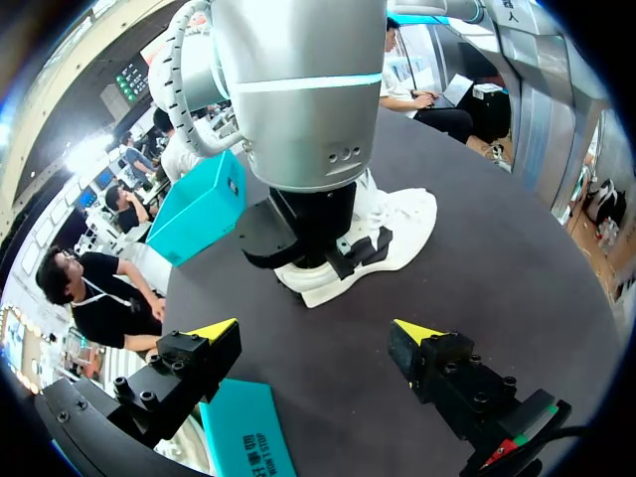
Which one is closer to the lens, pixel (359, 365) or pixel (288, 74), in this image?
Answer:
pixel (288, 74)
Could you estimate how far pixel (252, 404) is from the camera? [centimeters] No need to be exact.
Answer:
21 centimeters
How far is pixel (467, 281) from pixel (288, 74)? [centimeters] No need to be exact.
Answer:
33 centimeters
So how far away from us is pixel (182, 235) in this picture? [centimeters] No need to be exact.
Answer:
50 centimeters
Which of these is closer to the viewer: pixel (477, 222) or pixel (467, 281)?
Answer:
pixel (467, 281)
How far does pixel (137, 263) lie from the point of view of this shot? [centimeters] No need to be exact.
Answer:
252 centimeters
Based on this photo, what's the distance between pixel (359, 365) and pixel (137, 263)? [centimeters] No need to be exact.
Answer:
376 centimeters
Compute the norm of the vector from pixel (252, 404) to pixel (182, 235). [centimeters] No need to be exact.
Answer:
48 centimeters
